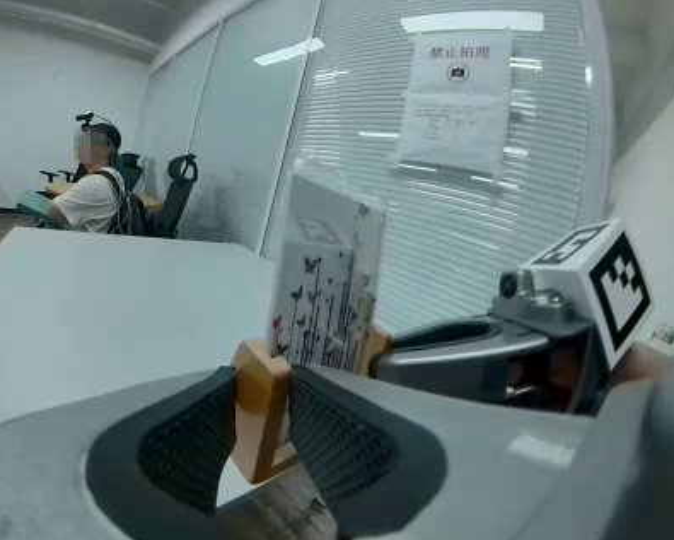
**Can you tell how far the spot at (154, 289) is from the camera? In inches, please. Return JSON.**
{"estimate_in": 21.2}

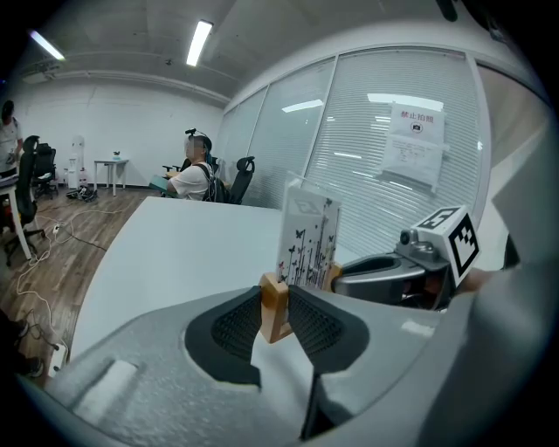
**Can you tell how far the wooden block seen at (273, 307) is from the camera? In inches, please. Return JSON.**
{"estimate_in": 4.1}

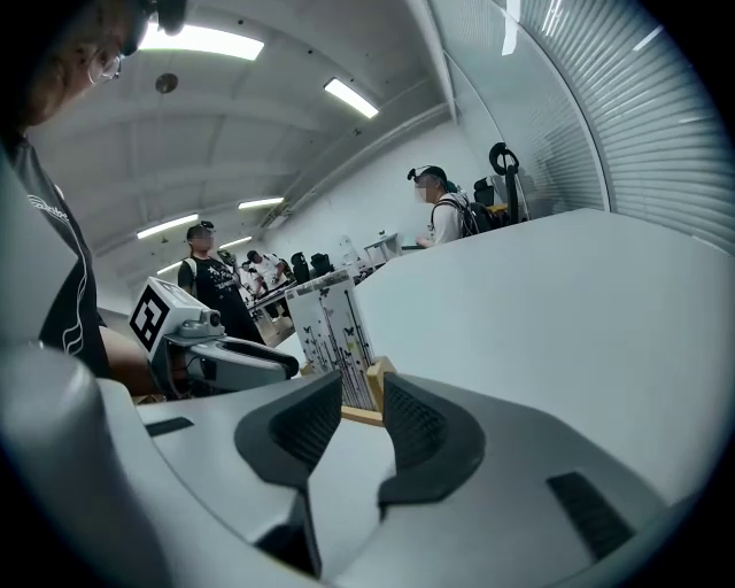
**Can you tell how far the stand seen at (376, 378) is from the camera? In inches, please. Return JSON.**
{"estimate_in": 5.2}

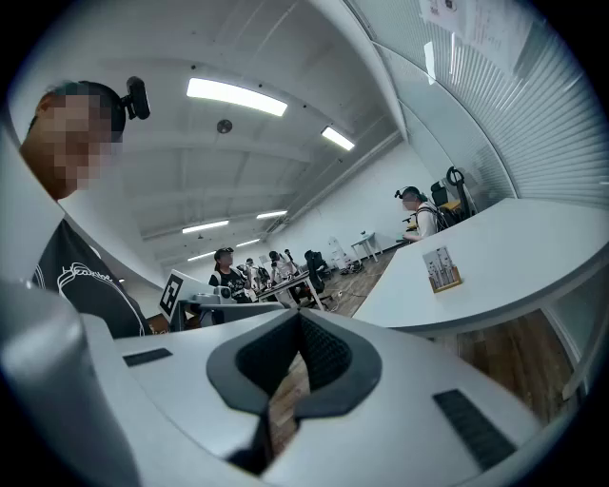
**Can you tell how far the spot at (190, 157) is from the camera? In inches, please. Return JSON.**
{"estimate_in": 93.3}

